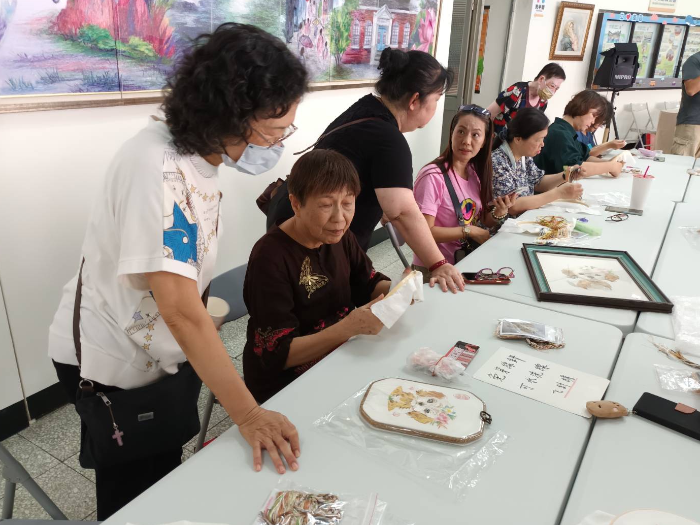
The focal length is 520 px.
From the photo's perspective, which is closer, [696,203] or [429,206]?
[429,206]

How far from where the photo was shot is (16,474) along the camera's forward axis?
3.85 ft

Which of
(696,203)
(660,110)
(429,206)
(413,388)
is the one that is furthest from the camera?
(660,110)

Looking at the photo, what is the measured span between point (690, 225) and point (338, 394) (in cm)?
213

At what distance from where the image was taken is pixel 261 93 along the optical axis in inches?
36.7

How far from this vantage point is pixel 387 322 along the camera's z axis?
1.27 metres

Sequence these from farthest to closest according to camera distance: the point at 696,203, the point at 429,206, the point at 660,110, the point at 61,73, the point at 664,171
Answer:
the point at 660,110 → the point at 664,171 → the point at 696,203 → the point at 429,206 → the point at 61,73

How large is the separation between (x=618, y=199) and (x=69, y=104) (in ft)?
8.84

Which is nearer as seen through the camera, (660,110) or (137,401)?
(137,401)

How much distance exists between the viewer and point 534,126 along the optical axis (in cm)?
270

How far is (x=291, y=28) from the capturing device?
2932 mm

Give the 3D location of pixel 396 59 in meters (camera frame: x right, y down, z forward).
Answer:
(0.16, -0.71, 1.82)

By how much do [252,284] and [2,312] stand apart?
1174 millimetres

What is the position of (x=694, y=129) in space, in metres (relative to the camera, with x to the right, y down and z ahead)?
(3.06, -1.18, 4.67)

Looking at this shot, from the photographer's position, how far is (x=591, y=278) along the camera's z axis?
5.67 feet

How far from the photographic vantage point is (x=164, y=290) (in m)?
0.91

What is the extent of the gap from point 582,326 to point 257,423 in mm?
956

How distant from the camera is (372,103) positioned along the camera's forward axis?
1.83 metres

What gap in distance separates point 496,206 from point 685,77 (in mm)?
3037

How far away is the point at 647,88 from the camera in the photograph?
7.62 metres

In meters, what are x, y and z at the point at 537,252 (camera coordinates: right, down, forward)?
(0.71, -0.04, 1.97)

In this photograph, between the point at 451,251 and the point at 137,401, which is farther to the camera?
the point at 451,251

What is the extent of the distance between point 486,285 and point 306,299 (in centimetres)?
63
